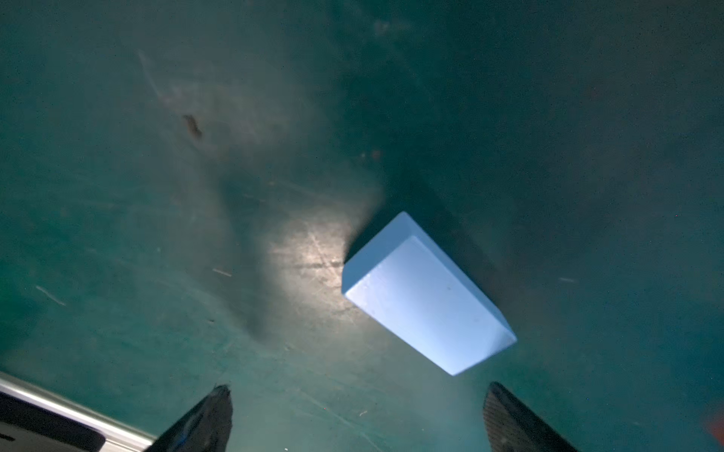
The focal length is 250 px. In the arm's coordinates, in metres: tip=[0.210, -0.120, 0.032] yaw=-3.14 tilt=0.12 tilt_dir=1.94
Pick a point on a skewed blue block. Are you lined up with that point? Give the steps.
Skewed blue block: pixel (427, 294)
Going straight down, the gripper lands at: (357, 331)
Error right in the image ≈ 0.021 m
Error up in the image ≈ 0.036 m
Image right, in the arm's axes = (cos(yaw), sin(yaw)) = (cos(-3.14), sin(-3.14)) = (-1.000, -0.002)
Image up, in the arm's axes = (-sin(yaw), cos(yaw)) = (0.002, -1.000)
Move = error right × image right + error up × image up = 0.021 × (-1.000, -0.002) + 0.036 × (0.002, -1.000) = (-0.021, -0.036) m
Goal = tip + move = (0.210, -0.120) + (-0.021, -0.036) = (0.189, -0.156) m
Distance to move = √((-0.021)² + (-0.036)²) = 0.042 m
Lined up (within 0.02 m)? 0.042 ≥ 0.02, so no
